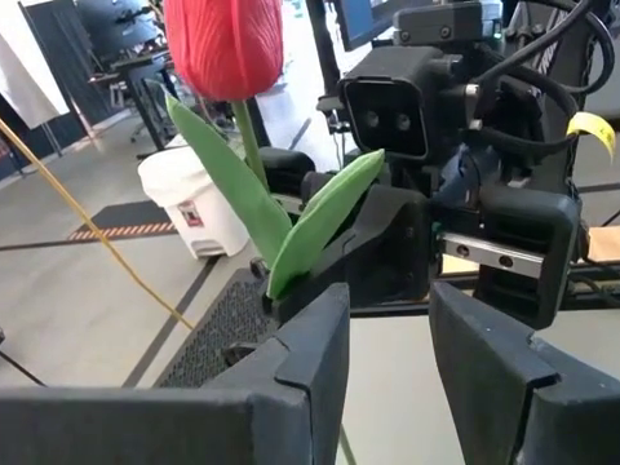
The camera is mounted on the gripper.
### Say the depth of the tulip at (224, 47). [feet] Digits only.
0.4

### how far is it the tulip at (224, 47) to the spot at pixel (543, 289)
[feet] Digits only.
0.5

### ok so the spot at pixel (175, 239) and the spot at pixel (102, 359), which one is further away from the camera in this shot
spot at pixel (175, 239)

### Tell me the distance from the viewpoint to the spot at pixel (84, 160). [feet] Digits only.
16.8

### What is the distance between the camera and the spot at pixel (76, 333) (feet)? Digits only.
7.7

### Work out how far the spot at pixel (127, 330) is from the camera's viewpoint. [feet] Digits only.
7.4

### Which of the spot at pixel (543, 289) or the spot at pixel (63, 340) is the shorter distance from the camera?
spot at pixel (543, 289)

